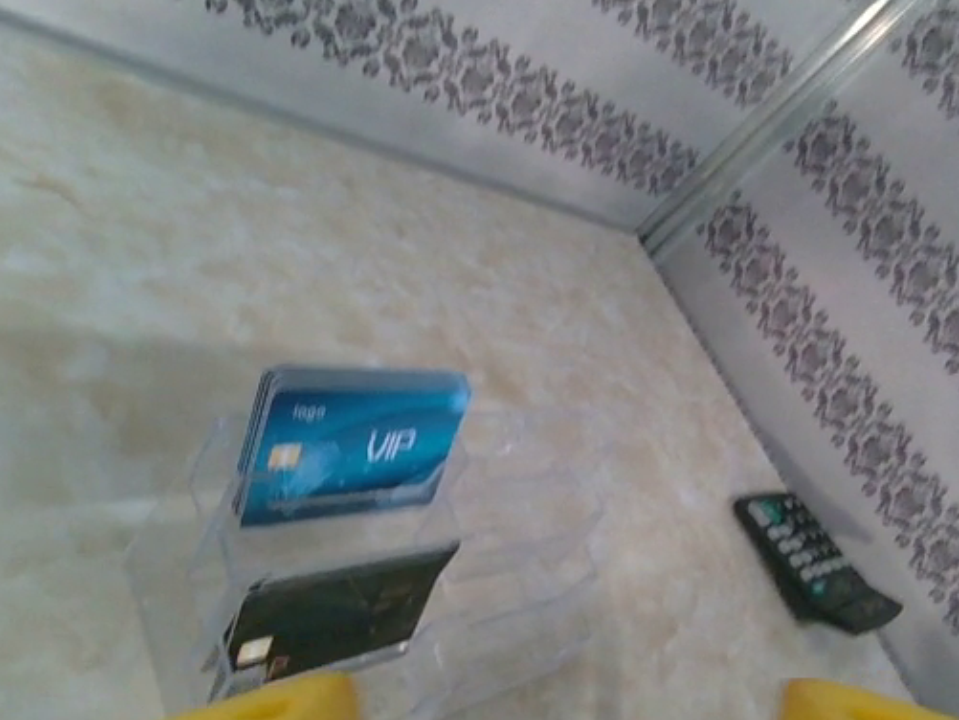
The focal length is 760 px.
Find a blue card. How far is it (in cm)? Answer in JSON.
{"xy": [355, 443], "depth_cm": 27.1}
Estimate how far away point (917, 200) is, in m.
0.735
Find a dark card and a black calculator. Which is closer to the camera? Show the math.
Dark card: pixel (335, 615), depth ~ 27.2 cm
Black calculator: pixel (814, 563), depth ~ 63.2 cm
Depths: 27.2 < 63.2
Answer: dark card
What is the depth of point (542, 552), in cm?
45.2
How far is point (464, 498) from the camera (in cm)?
43.4
